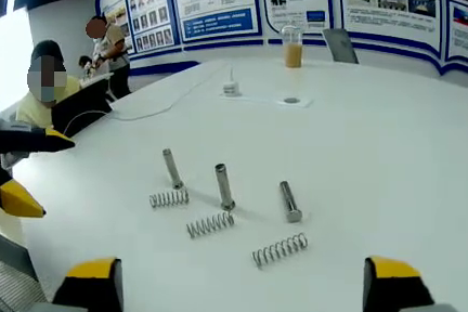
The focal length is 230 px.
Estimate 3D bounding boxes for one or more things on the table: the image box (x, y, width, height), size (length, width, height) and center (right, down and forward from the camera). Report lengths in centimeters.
- metal bolt: [280, 181, 22, 42], [5.2, 1.5, 1.6], [6.2, 5.3, 24.8] cm

